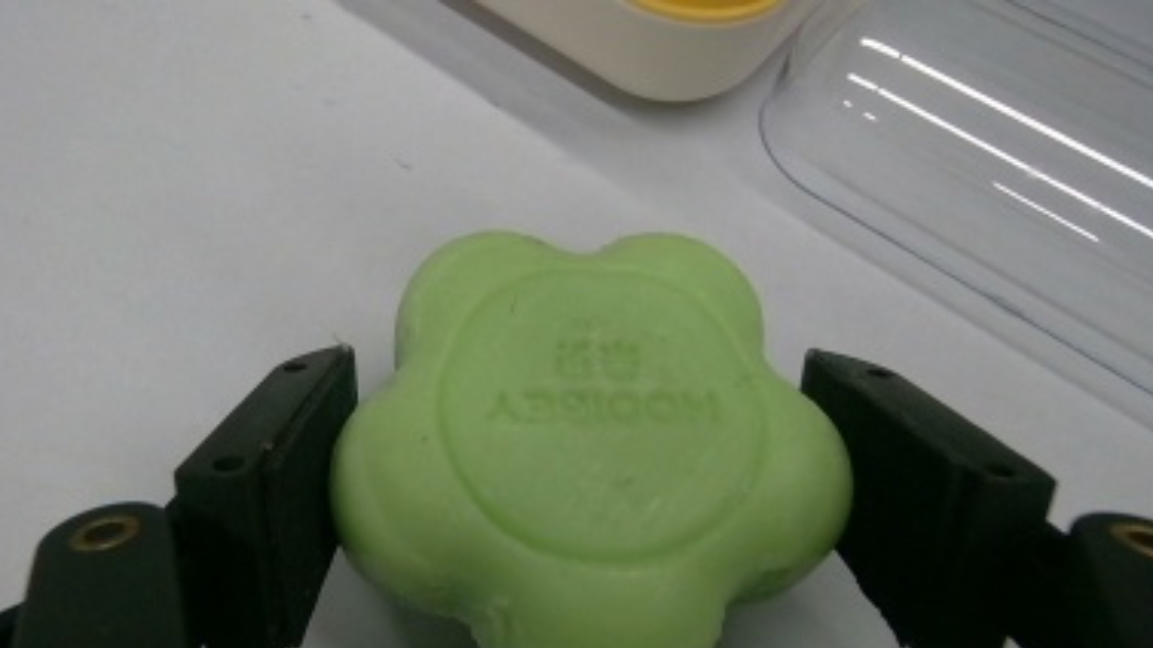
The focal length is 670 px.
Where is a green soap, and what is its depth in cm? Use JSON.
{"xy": [588, 484], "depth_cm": 6.7}
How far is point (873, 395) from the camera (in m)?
0.08
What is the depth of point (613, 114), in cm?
15.1
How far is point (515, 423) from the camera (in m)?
0.07
